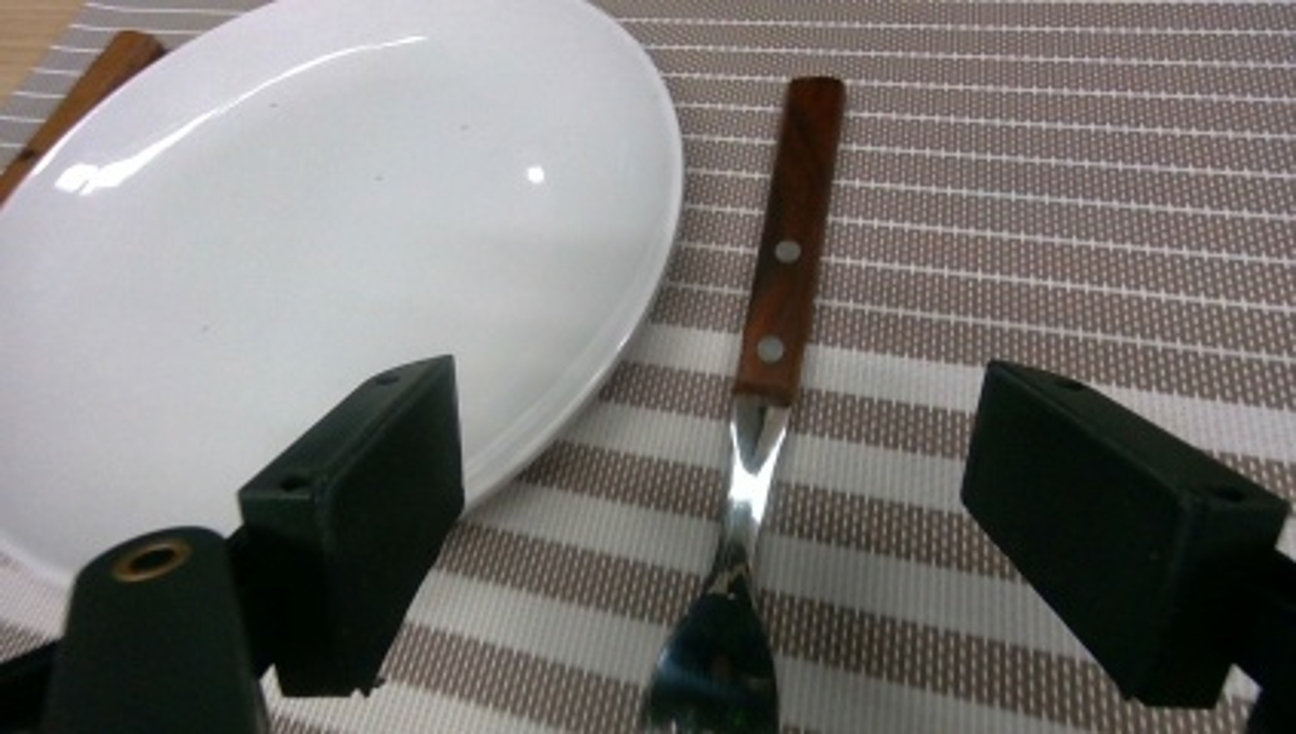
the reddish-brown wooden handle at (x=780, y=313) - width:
15 mm.
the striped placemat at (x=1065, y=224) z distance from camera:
161 mm.
